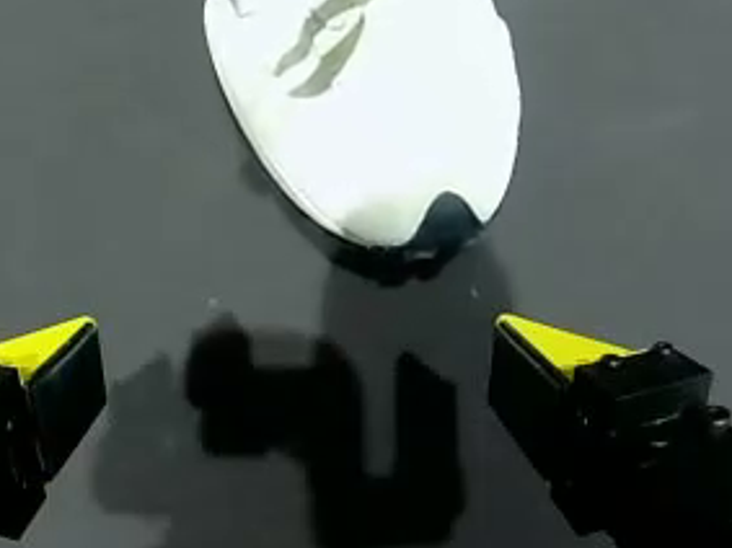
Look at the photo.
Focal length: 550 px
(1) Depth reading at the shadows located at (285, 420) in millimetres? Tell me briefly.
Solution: 200 millimetres from the camera.
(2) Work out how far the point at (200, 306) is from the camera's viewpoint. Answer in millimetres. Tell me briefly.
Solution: Around 203 millimetres.
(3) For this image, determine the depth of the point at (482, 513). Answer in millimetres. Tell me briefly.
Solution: 199 millimetres from the camera.
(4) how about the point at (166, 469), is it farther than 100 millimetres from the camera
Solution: Yes.
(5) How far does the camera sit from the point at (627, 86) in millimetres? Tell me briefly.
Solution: 228 millimetres.
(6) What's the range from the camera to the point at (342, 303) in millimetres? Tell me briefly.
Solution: Its depth is about 207 millimetres.
